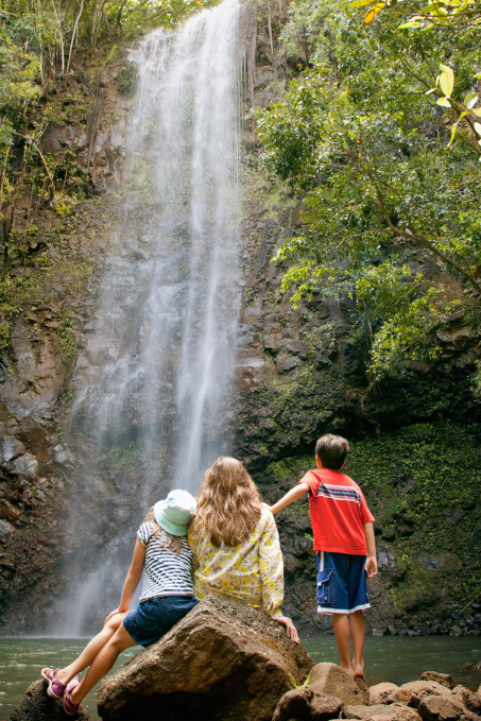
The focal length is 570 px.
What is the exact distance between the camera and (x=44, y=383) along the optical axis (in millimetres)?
12251

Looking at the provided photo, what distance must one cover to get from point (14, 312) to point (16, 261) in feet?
5.63

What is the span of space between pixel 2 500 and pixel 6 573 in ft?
4.36

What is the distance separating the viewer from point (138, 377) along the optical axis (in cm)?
1251

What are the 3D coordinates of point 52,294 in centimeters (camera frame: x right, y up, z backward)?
(-447, 157, -1356)

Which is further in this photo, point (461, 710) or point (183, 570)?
point (183, 570)

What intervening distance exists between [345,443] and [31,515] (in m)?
8.30

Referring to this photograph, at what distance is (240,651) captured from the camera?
2.98m

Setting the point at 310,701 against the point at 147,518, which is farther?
the point at 147,518

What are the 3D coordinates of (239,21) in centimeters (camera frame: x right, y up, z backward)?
(-3, 1084, -1787)

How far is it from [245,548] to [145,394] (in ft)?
30.0

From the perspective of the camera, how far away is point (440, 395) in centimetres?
1079

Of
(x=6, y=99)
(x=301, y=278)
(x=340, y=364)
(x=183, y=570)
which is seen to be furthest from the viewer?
(x=6, y=99)

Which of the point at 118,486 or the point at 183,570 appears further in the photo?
the point at 118,486

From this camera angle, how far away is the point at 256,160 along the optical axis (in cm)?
1601

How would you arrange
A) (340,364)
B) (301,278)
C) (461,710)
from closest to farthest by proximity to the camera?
(461,710)
(301,278)
(340,364)

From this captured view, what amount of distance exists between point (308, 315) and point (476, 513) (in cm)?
510

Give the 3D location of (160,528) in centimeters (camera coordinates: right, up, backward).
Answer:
(-47, -99, -338)

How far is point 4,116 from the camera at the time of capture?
47.0ft

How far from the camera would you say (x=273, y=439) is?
36.8 ft

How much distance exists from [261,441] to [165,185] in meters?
8.24

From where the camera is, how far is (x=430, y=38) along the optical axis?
26.4 ft

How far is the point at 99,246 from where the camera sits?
14629 millimetres
